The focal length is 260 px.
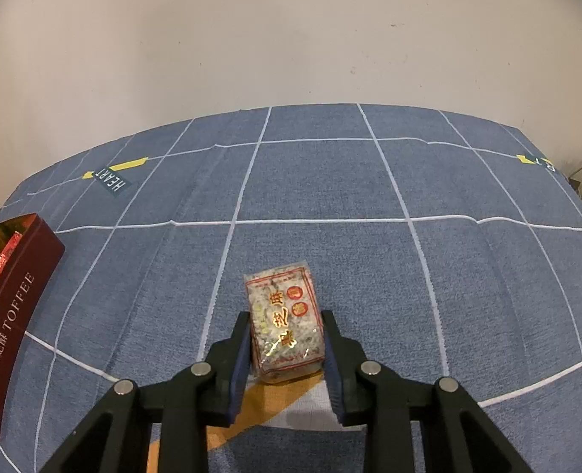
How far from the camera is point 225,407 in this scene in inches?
2.47

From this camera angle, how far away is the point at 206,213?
19.9 centimetres

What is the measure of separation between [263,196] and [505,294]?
19.0 cm

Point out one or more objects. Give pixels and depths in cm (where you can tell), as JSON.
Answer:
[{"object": "clear snack packet", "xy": [285, 326]}, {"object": "dark label", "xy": [114, 182], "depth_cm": 27.0}, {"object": "blue tablecloth", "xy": [331, 194], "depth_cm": 19.8}]

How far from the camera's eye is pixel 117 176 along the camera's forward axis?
0.28m

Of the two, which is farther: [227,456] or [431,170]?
[431,170]

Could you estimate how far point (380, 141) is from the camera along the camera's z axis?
25.2cm

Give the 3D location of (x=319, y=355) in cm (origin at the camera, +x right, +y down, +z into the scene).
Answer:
(1.2, 4.9, 10.0)

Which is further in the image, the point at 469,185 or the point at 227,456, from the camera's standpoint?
the point at 469,185

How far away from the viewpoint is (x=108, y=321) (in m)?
0.14

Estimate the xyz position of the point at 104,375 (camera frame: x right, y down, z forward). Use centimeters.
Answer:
(-11.1, 8.1, 10.9)

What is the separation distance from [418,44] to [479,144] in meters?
0.16

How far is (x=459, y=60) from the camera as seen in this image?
25.3cm

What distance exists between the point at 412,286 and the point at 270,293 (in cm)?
8.0

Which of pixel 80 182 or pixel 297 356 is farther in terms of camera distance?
pixel 80 182

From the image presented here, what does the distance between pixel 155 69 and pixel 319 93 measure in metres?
0.26

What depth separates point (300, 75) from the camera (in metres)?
0.32

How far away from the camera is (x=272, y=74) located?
0.32 metres
